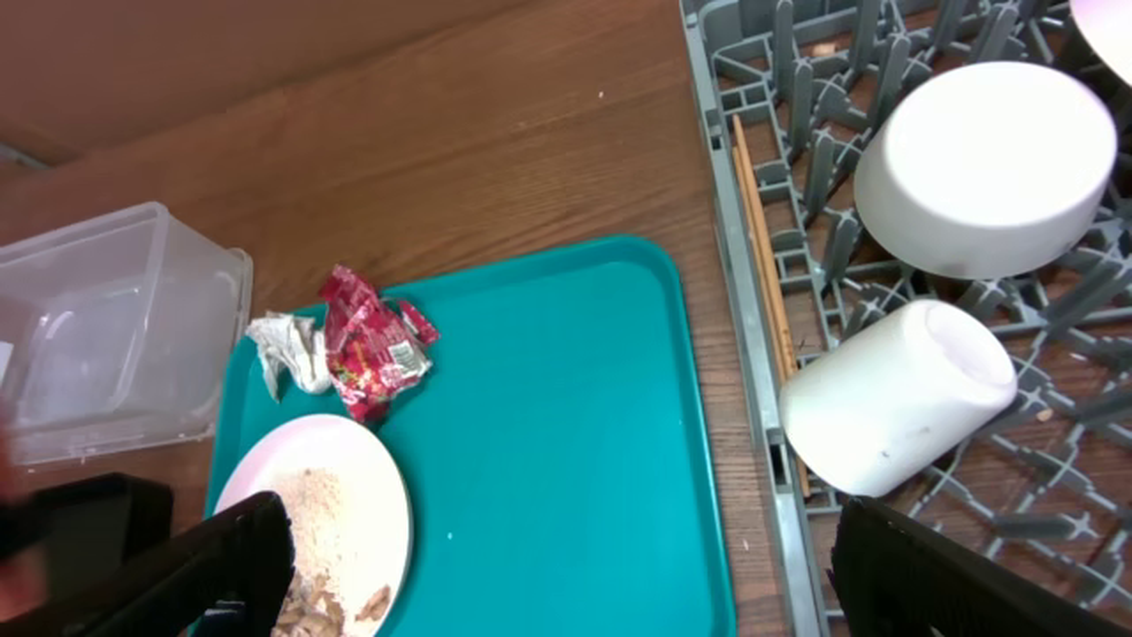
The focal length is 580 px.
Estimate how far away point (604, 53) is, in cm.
51.3
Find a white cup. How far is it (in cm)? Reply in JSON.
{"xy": [894, 397], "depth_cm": 25.0}
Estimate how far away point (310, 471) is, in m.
0.46
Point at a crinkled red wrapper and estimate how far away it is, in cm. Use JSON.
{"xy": [379, 337], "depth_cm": 46.9}
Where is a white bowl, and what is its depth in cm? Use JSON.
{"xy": [321, 441], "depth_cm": 45.7}
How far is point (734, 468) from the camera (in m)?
0.36
